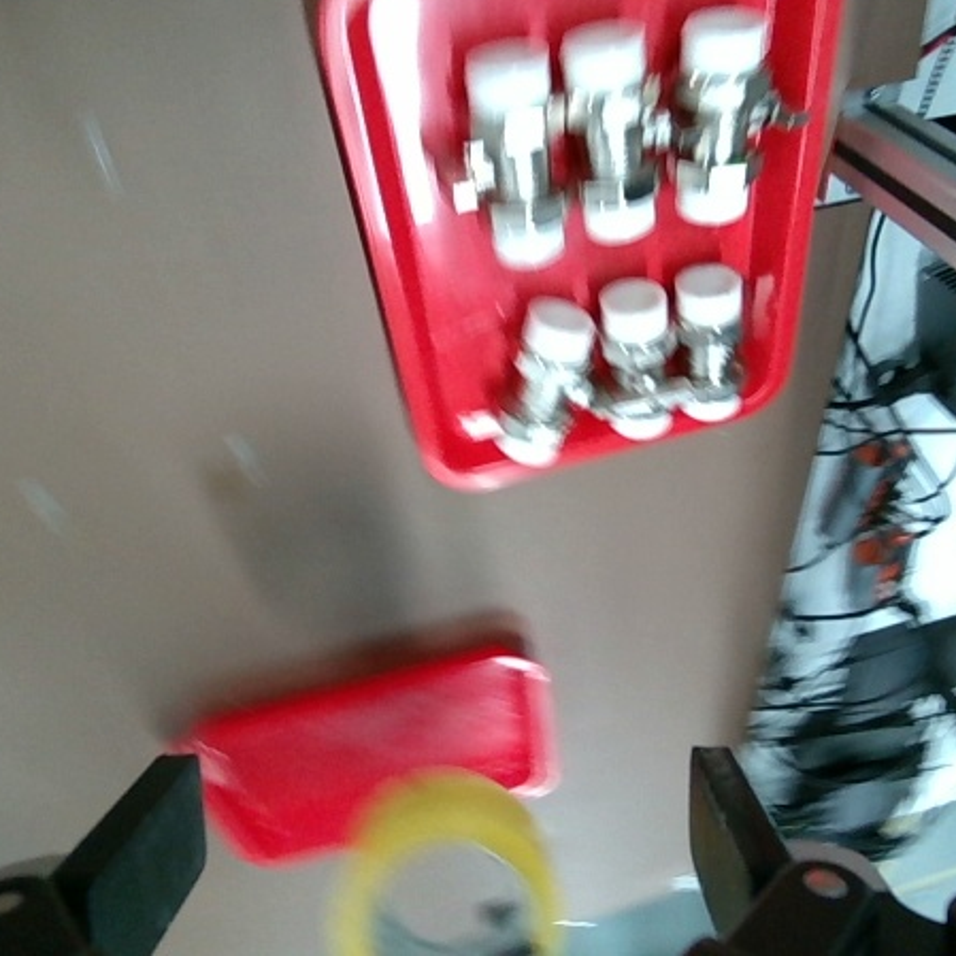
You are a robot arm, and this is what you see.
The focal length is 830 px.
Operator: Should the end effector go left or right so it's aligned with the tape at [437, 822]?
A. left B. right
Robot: A
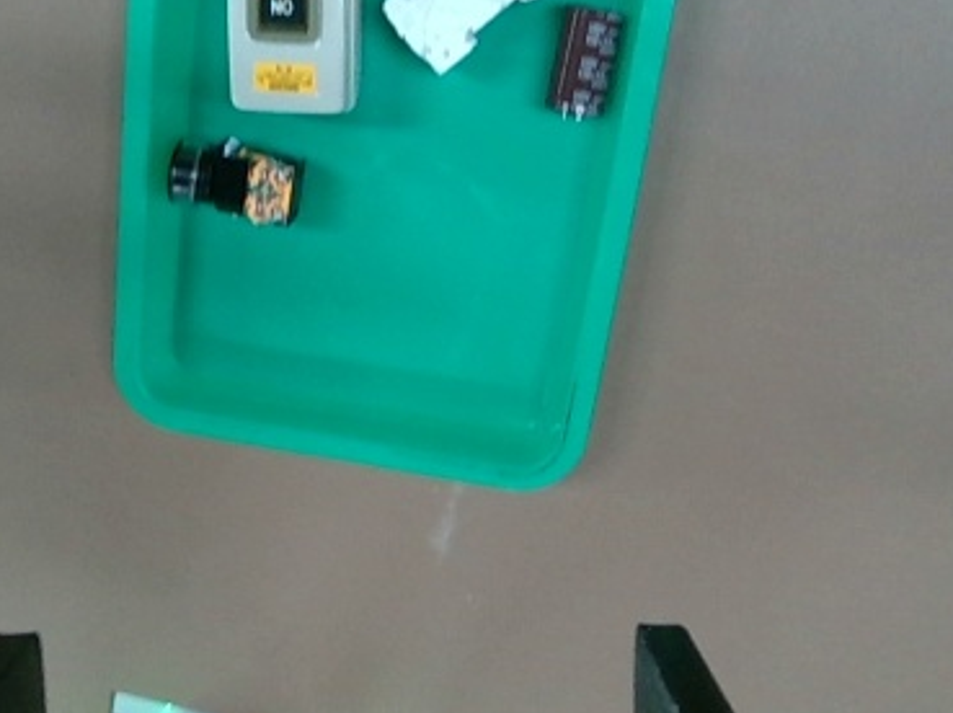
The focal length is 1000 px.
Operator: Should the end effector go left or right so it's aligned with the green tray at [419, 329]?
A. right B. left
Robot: A
